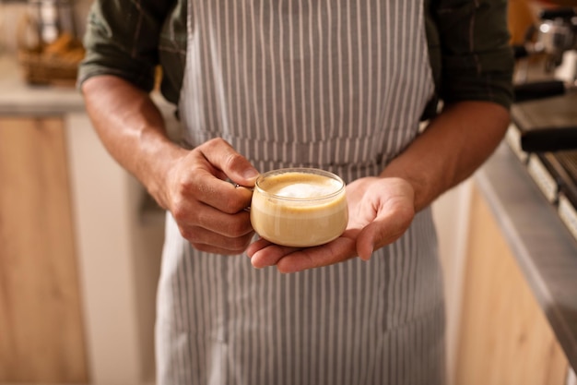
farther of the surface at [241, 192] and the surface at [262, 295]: The surface at [262, 295].
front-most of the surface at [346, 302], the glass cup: The glass cup.
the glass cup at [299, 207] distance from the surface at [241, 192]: 0.07 m.
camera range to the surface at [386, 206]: 1.27 m.
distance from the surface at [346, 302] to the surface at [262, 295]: 0.11 m.
